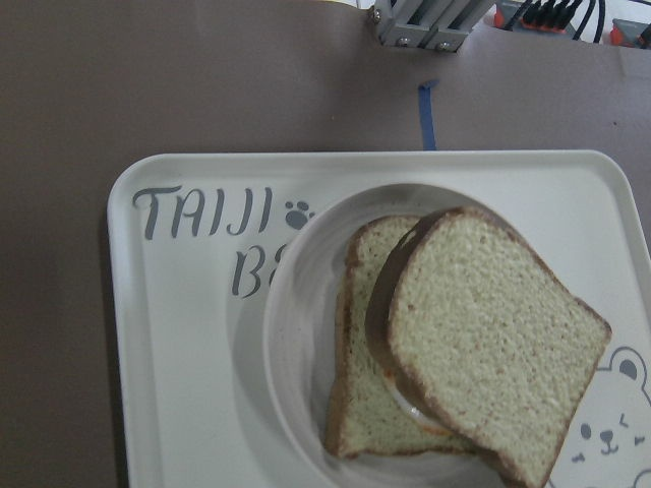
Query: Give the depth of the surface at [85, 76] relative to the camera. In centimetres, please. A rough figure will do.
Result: About 28 cm.
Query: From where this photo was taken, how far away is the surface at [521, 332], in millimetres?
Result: 278 mm or so.
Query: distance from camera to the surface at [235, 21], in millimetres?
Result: The depth is 320 mm.
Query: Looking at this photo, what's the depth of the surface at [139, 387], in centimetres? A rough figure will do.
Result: Roughly 25 cm from the viewpoint.
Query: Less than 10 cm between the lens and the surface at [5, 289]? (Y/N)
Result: N
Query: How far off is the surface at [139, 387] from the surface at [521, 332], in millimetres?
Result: roughly 217 mm
